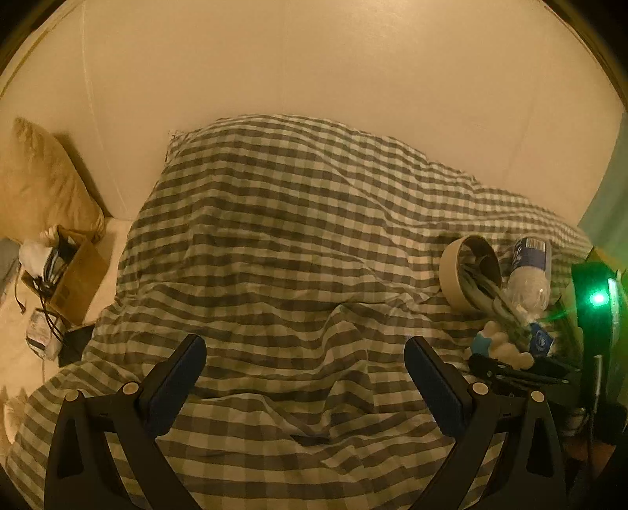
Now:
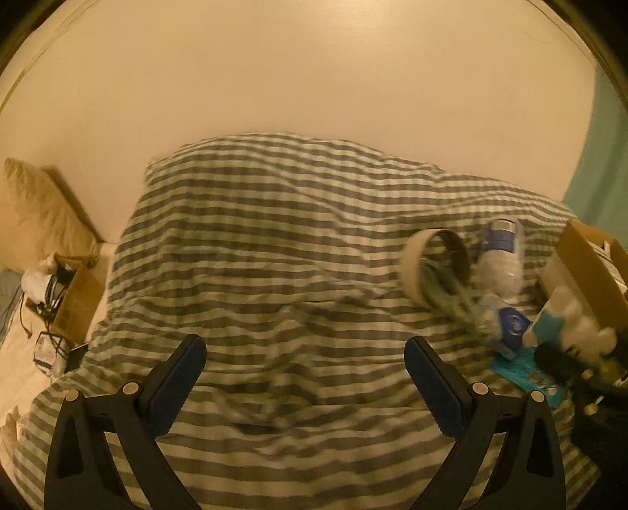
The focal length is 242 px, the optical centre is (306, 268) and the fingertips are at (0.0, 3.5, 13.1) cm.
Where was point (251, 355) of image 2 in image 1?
[300, 359]
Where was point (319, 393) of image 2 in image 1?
[372, 401]
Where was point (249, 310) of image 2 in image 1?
[294, 307]
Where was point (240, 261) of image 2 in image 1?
[284, 251]
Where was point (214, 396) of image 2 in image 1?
[261, 407]
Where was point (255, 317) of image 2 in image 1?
[301, 315]
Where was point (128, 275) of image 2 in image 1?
[145, 256]
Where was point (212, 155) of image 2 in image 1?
[255, 131]
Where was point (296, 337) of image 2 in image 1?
[351, 341]
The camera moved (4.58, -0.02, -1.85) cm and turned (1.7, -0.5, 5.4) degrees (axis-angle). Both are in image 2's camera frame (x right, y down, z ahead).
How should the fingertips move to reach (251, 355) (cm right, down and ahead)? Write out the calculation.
Same point in image 1: (300, 359)
Lens distortion: small
Corrected for the turn = (300, 359) rotated by (-1.7, 0.5, -5.4) degrees = (311, 367)
Disparity in x = 311 - 251 = 60 px
Pixels from centre = 311 - 306 = 5 px
Depth = (focal length * move right - pixels from centre * move ahead) / disparity = (242 * 4.58 - 5 * (-1.85)) / 60 = (1108.36 - (-9.25)) / 60 = 1117.61 / 60 = 18.6 cm
Right of the camera: about -4.5 cm
Down from the camera: about 7.2 cm
Offset = (right, down, depth) - fingertips = (-4.5, 7.2, 18.6) - (0.0, 3.5, 13.1) = (-4.5, 3.7, 5.5) cm
Between the fingers? no
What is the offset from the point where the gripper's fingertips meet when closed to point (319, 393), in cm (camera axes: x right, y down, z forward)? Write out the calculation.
Same point in image 1: (372, 401)
Lens distortion: too large to triangulate
Estimated depth: about 15.9 cm
Right of the camera: about 1.0 cm
Down from the camera: about 9.1 cm
Offset = (right, down, depth) - fingertips = (1.0, 9.1, 15.9) - (0.0, 3.5, 13.1) = (1.0, 5.6, 2.8) cm
Between the fingers? no
